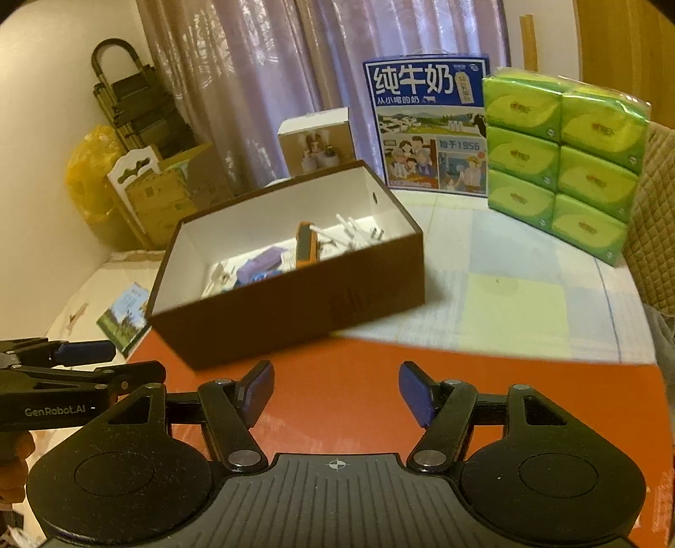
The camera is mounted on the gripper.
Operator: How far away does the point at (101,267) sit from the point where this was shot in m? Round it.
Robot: 1.4 m
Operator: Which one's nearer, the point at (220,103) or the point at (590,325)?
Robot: The point at (590,325)
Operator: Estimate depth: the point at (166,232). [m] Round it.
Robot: 1.3 m
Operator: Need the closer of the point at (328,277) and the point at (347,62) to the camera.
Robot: The point at (328,277)
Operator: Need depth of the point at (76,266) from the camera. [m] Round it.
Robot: 1.3 m
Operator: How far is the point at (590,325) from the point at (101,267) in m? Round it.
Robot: 2.0 m
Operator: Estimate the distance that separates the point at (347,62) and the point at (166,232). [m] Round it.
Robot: 1.1 m
